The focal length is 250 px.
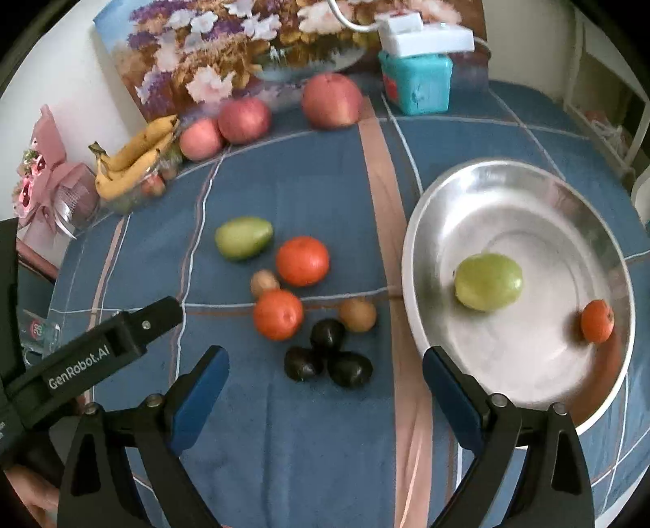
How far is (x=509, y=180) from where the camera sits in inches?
6.73

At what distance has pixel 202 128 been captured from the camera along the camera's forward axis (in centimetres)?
28.8

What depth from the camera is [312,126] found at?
288 mm

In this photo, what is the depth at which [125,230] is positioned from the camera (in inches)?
12.69

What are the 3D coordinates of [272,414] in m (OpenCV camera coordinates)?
(-0.038, 0.102, 0.164)

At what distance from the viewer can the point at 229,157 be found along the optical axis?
304mm

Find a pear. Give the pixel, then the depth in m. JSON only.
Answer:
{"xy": [488, 281], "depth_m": 0.133}

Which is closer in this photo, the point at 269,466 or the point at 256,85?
the point at 269,466

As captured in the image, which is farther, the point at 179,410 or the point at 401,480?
the point at 401,480

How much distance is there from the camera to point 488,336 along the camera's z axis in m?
0.15

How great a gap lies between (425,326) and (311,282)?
8.7cm

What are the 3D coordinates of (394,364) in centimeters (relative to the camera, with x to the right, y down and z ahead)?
(4.8, 5.8, 15.9)

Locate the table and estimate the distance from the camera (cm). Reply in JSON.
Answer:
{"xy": [309, 447], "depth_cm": 14.8}

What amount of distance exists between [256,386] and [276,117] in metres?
0.37

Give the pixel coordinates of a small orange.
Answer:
[596,321]

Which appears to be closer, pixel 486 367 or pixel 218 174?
pixel 486 367

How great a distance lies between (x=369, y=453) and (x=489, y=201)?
229 mm

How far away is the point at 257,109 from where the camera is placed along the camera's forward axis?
0.898 feet

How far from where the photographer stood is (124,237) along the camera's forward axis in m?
0.32

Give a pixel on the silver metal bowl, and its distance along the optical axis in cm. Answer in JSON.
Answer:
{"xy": [508, 191], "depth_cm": 17.6}

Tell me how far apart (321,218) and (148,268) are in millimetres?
233
